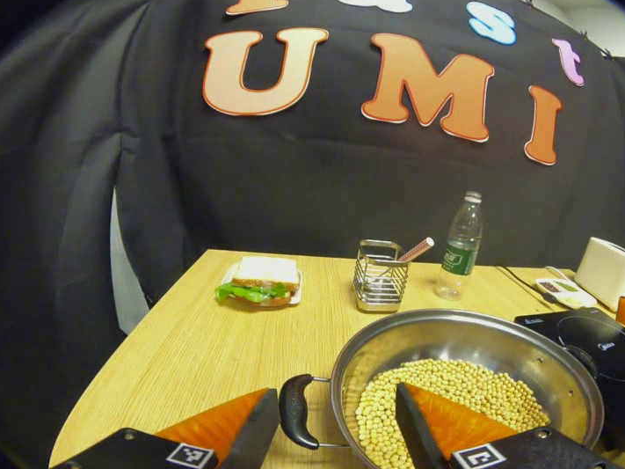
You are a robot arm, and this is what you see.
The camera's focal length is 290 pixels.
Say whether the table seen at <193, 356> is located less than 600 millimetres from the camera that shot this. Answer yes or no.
yes
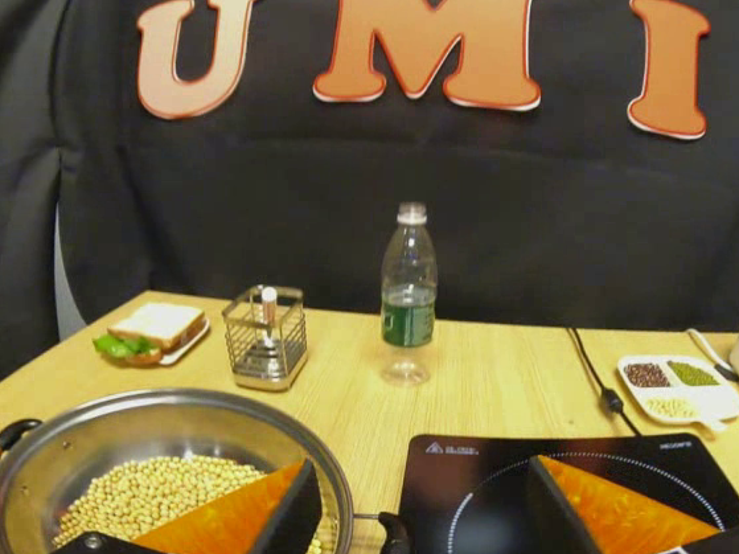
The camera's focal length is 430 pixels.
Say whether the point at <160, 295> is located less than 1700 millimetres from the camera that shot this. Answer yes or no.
yes
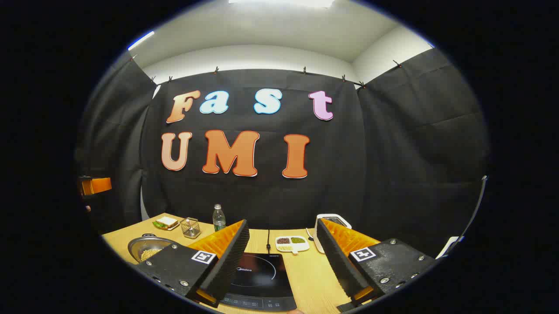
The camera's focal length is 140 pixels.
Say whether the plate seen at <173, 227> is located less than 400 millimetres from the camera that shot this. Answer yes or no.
no
